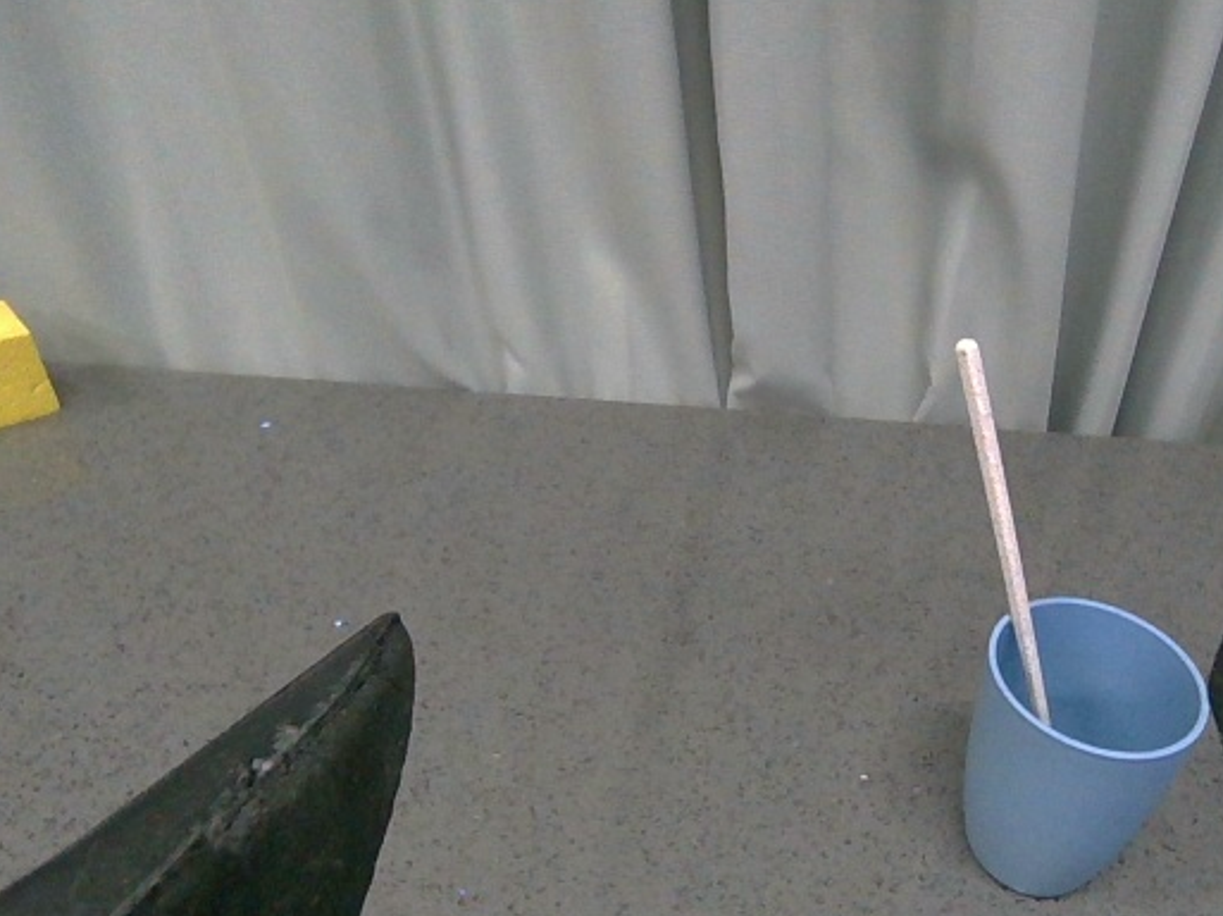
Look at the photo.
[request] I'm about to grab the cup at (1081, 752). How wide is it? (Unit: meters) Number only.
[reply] 0.070
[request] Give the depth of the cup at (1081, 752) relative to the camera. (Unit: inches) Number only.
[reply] 12.3
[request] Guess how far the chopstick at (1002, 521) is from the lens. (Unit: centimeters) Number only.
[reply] 33.0
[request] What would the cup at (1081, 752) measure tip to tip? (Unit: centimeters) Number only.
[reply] 11.7
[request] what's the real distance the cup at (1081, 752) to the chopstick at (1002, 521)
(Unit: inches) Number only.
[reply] 3.2
